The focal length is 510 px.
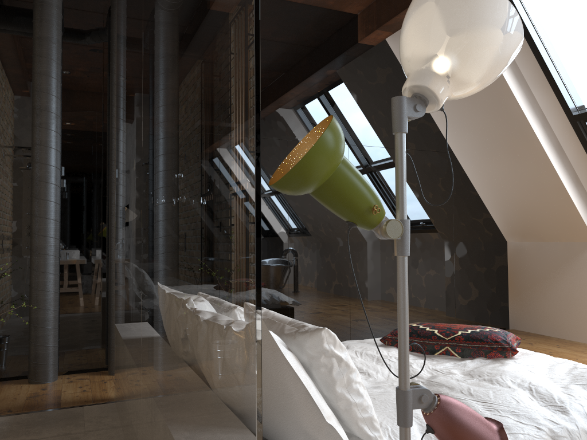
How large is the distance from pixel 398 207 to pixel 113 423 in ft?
8.35

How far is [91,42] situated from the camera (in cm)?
420

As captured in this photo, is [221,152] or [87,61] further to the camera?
[87,61]

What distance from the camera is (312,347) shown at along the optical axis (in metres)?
1.53

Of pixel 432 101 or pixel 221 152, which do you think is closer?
pixel 221 152

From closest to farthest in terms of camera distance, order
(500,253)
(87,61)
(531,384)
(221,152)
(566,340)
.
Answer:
(221,152) < (531,384) < (87,61) < (566,340) < (500,253)

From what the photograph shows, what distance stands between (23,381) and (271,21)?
12.3 feet

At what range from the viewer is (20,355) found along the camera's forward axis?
12.8 ft

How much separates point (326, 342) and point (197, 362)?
0.50 metres

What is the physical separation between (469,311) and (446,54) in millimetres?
5110

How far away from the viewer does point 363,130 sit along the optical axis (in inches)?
205

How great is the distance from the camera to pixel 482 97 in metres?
4.87

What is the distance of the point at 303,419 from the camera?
141 centimetres

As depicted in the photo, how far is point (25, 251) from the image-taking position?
13.0ft

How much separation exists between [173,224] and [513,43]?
0.95m

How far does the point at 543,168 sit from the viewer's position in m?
4.85

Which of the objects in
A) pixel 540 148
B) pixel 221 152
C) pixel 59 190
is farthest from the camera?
pixel 540 148

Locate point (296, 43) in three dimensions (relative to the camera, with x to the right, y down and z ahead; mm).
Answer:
(31, -1716, 4949)

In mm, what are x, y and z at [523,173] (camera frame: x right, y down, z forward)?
(2298, -462, 5088)

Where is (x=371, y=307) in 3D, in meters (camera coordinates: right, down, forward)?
(0.79, 0.89, 5.16)

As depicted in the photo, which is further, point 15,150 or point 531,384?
point 15,150

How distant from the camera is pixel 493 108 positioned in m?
4.85

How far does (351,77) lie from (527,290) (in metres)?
3.05
